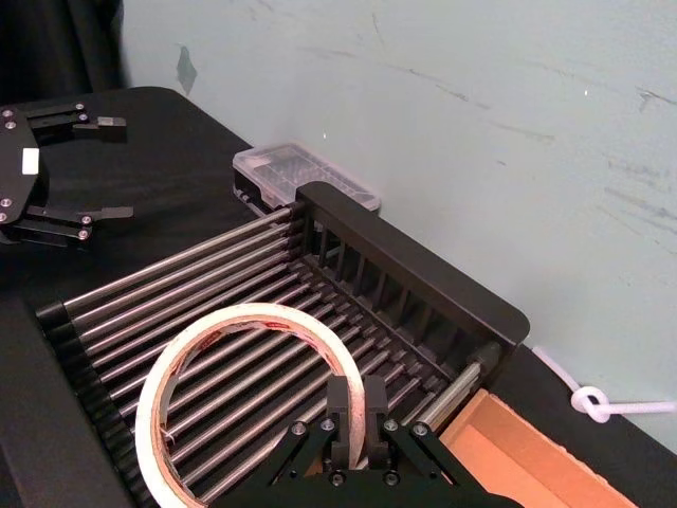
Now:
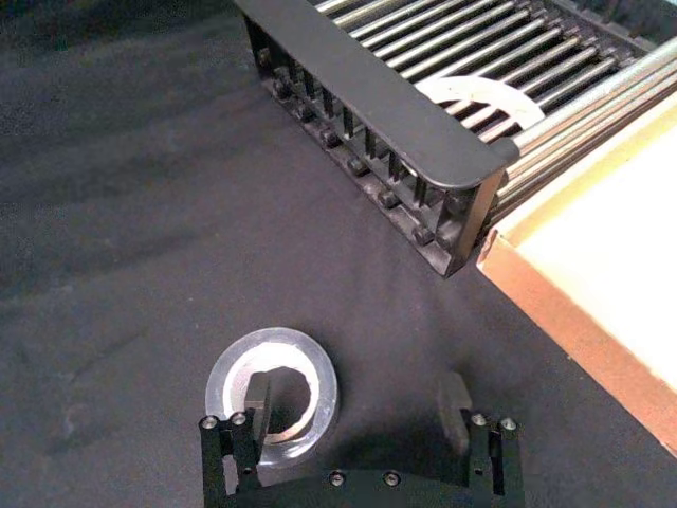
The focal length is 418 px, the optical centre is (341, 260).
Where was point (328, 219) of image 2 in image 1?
out of view
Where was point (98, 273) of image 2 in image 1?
out of view
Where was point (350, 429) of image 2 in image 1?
out of view
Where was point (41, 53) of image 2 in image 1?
out of view
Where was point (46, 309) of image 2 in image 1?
out of view
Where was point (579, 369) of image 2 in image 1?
out of view
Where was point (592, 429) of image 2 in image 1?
out of view
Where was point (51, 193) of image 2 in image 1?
out of view
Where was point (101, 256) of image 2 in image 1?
out of view
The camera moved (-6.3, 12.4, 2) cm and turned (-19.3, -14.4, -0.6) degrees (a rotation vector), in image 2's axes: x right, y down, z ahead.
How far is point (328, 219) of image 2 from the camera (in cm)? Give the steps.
Match in image 1: out of view, so can't triangulate
Depth ≈ 25.3 cm
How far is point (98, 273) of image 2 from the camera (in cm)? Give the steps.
Match in image 1: out of view, so can't triangulate
Depth ≈ 24.9 cm
